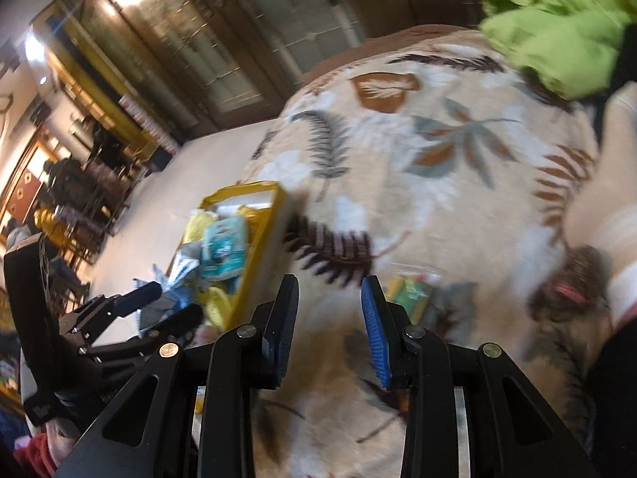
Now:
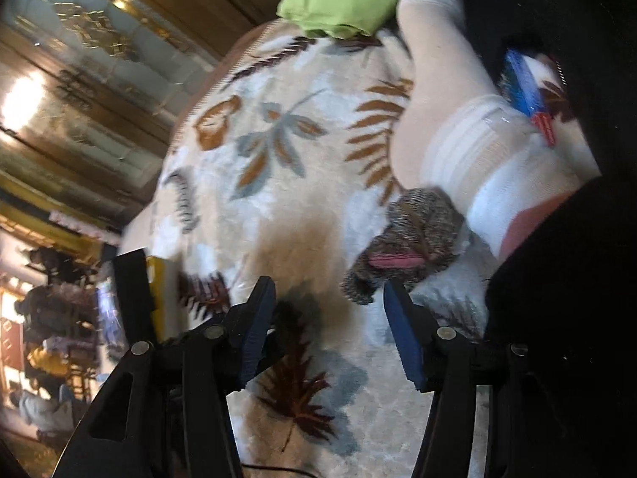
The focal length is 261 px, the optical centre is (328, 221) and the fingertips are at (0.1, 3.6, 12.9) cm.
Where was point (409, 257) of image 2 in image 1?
[579, 295]
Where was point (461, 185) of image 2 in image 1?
[616, 258]
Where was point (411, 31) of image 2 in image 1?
[617, 128]
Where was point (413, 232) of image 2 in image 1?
[586, 277]
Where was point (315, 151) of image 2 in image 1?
[504, 171]
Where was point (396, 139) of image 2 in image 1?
[577, 199]
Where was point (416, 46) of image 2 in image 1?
[616, 141]
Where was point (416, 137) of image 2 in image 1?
[596, 207]
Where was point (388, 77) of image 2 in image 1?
[573, 144]
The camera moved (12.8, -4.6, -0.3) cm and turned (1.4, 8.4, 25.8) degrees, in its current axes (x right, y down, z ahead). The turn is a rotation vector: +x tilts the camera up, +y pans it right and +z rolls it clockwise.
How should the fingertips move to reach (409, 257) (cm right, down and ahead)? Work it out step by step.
In image 1: (579, 295)
Lens distortion: too large to triangulate
Depth by eye ~ 15.0 cm
Right of the camera ~ 4.8 cm
Down from the camera ~ 2.2 cm
Offset = (right, down, depth) - fingertips = (4.8, 2.2, 15.0) - (0.1, 3.6, 12.9) = (4.7, -1.4, 2.1) cm
Between the fingers? no
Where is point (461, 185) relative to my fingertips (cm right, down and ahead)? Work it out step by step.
In image 1: (616, 258)
Lens distortion: too large to triangulate
Depth by eye ~ 14.7 cm
Right of the camera ~ 8.3 cm
Down from the camera ~ -2.2 cm
Offset = (right, down, depth) - fingertips = (8.3, -2.2, 14.7) - (0.1, 3.6, 12.9) = (8.2, -5.8, 1.8) cm
Between the fingers? no
